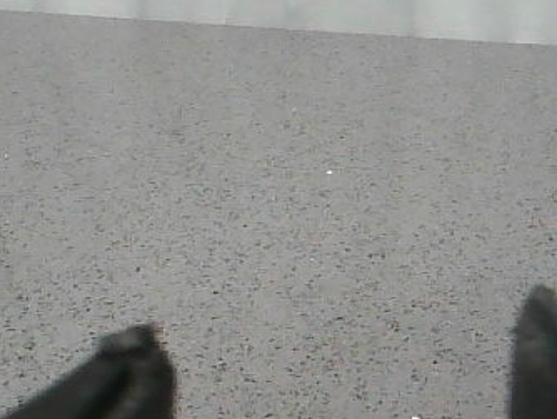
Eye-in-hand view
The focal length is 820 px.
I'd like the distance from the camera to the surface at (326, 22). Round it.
0.78 m
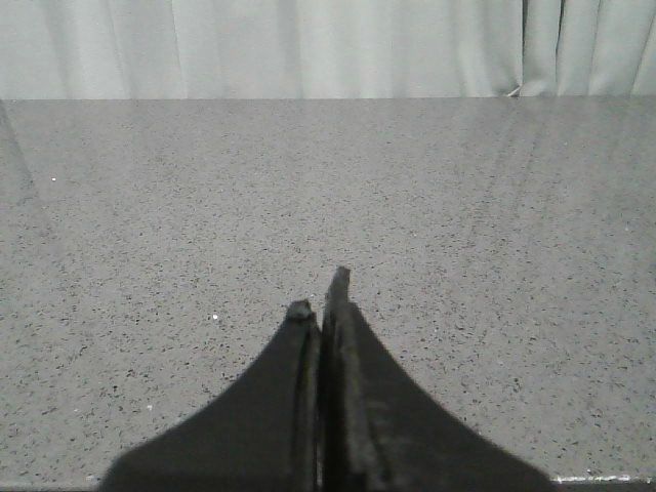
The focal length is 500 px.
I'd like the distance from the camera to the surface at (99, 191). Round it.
0.53 m
